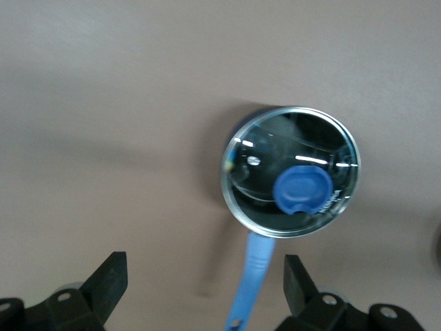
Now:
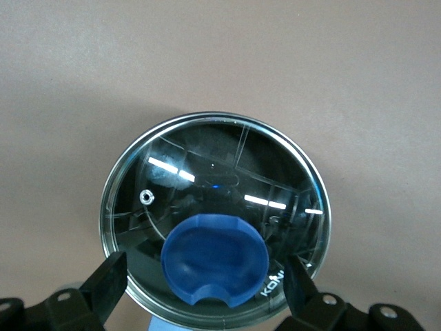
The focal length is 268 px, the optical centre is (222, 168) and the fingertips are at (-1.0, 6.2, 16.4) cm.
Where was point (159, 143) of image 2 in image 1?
[255, 128]
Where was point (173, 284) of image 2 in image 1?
[281, 205]
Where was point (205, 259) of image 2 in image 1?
[297, 190]
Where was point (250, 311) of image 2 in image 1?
[318, 221]
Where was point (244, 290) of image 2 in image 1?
[318, 204]
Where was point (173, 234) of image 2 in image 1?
[279, 179]
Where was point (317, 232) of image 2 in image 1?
[350, 173]
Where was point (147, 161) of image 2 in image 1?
[248, 140]
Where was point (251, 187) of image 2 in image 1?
[301, 150]
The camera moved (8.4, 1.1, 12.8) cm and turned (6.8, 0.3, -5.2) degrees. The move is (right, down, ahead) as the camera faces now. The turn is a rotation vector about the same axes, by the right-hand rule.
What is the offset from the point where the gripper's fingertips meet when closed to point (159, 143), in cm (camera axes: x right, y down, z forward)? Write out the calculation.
In image 1: (255, 128)
Lens distortion: small
Corrected for the turn = (255, 128) rotated by (-6.8, -0.3, 5.2) degrees = (255, 163)
Disparity in x = 255 - 159 = 96 px
Pixels from centre = 255 - 222 = 33 px
Depth = (focal length * move right - pixels from centre * move ahead) / disparity = (268 * 8.4 - 33 * 12.8) / 96 = (2251.2 - 422.4) / 96 = 1828.8 / 96 = 19.1 cm
Right of the camera = (x - centre x) * depth / focal length = (159 - 222) * 19.1 / 268 = -4.5 cm
Down from the camera = (y - centre y) * depth / focal length = (143 - 168) * 19.1 / 268 = -1.8 cm
From the fingertips = (right, down, depth) - fingertips = (-4.5, -1.8, 19.1) - (-1.0, 6.2, 16.4) = (-3.5, -8.0, 2.7) cm
Between the fingers? no
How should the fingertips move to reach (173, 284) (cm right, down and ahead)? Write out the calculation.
In image 1: (281, 205)
Lens distortion: small
Corrected for the turn = (281, 205) rotated by (-6.8, -0.3, 5.2) degrees = (276, 243)
Disparity in x = 276 - 173 = 103 px
Pixels from centre = 276 - 222 = 54 px
Depth = (focal length * move right - pixels from centre * move ahead) / disparity = (268 * 8.4 - 54 * 12.8) / 103 = (2251.2 - 691.2) / 103 = 1560 / 103 = 15.1 cm
Right of the camera = (x - centre x) * depth / focal length = (173 - 222) * 15.1 / 268 = -2.8 cm
Down from the camera = (y - centre y) * depth / focal length = (284 - 168) * 15.1 / 268 = 6.5 cm
From the fingertips = (right, down, depth) - fingertips = (-2.8, 6.5, 15.1) - (-1.0, 6.2, 16.4) = (-1.8, 0.3, -1.3) cm
Between the fingers? yes
